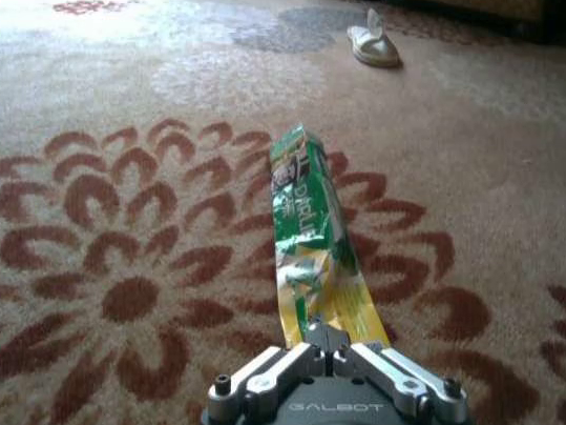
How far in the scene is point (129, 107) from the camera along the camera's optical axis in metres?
0.54

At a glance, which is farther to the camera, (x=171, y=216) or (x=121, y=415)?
(x=171, y=216)

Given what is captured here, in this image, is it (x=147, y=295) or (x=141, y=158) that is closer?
(x=147, y=295)

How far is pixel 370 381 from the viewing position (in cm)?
13.4

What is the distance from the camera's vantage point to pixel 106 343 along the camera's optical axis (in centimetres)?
24.2

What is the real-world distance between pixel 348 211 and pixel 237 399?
0.836 feet

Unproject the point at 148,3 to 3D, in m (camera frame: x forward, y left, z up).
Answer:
(1.213, 0.456, 0.533)

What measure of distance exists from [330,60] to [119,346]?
667mm

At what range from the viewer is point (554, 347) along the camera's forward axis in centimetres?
23.4

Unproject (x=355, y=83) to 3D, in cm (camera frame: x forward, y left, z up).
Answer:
(66.6, -14.2, 18.9)

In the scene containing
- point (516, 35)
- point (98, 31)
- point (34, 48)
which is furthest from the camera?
point (516, 35)

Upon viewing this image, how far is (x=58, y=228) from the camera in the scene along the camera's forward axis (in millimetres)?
330

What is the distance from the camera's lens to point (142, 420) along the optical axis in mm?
203

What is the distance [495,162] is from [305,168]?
288mm

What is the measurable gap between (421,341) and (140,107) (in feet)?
1.56

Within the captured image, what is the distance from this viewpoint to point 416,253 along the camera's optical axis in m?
0.31

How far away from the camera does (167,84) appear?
2.026 feet
